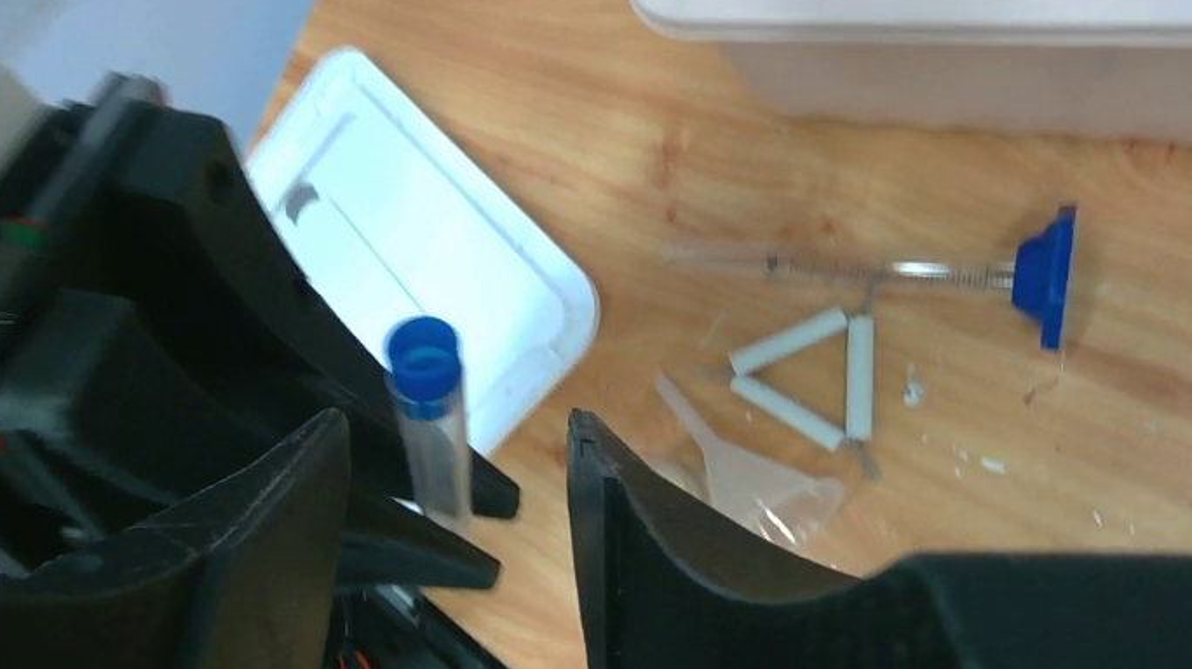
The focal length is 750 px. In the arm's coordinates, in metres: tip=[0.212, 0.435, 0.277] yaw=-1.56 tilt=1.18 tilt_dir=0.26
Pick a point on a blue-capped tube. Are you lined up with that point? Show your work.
Blue-capped tube: pixel (426, 378)
Going straight down, the gripper lands at: (458, 430)
Gap right in the picture: about 0.010 m, ignoring height (the point only appears left of the landing spot because of the viewpoint)
Gap up in the picture: about 0.005 m
Picture right, in the arm's axes = (cos(yaw), sin(yaw)) = (cos(-1.56), sin(-1.56)) = (0.011, -1.000)
Picture up, in the arm's axes = (-sin(yaw), cos(yaw)) = (1.000, 0.011)
Move = gap right * picture right + gap up * picture up = 0.010 * (0.011, -1.000) + 0.005 * (1.000, 0.011) = (0.005, -0.010) m
Goal = tip + move = (0.212, 0.435) + (0.005, -0.010) = (0.217, 0.425) m
Length of the move = sqrt(0.005^2 + (-0.010)^2) = 0.011 m
Lined up (within 0.02 m)? 0.011 < 0.02, so yes
